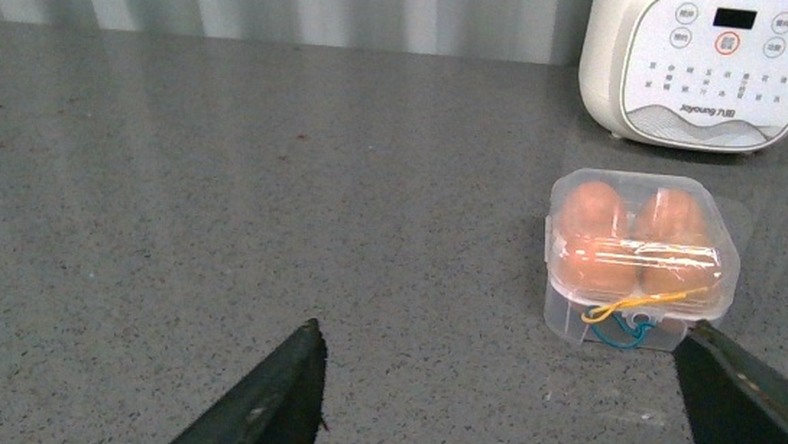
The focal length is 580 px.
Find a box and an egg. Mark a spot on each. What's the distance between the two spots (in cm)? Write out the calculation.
Box: at (642, 261), depth ≈ 30.4 cm
Egg: at (590, 211), depth ≈ 34.1 cm
Gap in the image plane ≈ 3.2 cm
Depth gap = 34.1 − 30.4 = 3.7 cm
Total distance = √(gap in the image plane² + depth gap²) = √(3.2² + 3.7²) = 4.9 cm
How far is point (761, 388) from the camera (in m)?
0.08
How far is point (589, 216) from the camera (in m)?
0.34
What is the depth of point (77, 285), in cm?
35.2
